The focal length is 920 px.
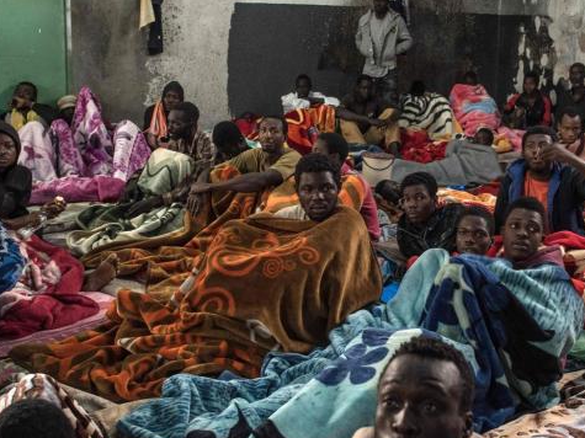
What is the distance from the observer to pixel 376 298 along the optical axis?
3.98 meters

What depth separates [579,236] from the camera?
4.87 metres

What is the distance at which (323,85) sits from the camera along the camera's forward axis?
34.0 feet

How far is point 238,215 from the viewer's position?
5.33m

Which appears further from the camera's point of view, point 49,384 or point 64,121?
point 64,121

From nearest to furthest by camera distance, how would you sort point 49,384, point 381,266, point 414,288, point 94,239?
point 49,384
point 414,288
point 381,266
point 94,239

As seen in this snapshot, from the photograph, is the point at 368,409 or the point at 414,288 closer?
the point at 368,409

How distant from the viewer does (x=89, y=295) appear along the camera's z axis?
16.0 ft

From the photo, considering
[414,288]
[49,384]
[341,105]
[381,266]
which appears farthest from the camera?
[341,105]

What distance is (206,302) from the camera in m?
4.07

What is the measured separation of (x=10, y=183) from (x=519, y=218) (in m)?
3.30

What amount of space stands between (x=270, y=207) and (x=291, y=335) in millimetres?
1175

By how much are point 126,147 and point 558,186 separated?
14.1 feet

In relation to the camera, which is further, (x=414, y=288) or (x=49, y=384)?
(x=414, y=288)

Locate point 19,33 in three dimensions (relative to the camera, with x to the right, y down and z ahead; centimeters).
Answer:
(-236, -162, 821)

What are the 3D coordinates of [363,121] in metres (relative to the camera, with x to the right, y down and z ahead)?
(0.71, -0.97, 9.03)

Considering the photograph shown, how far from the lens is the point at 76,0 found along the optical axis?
27.8 feet

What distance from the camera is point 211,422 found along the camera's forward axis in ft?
10.5

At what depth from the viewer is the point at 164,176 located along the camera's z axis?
6326mm

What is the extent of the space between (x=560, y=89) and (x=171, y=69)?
4420 millimetres

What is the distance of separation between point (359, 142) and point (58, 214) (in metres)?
3.46

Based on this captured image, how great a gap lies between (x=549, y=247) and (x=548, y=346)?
0.52 metres

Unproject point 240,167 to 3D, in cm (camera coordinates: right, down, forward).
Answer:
(-31, -31, 562)
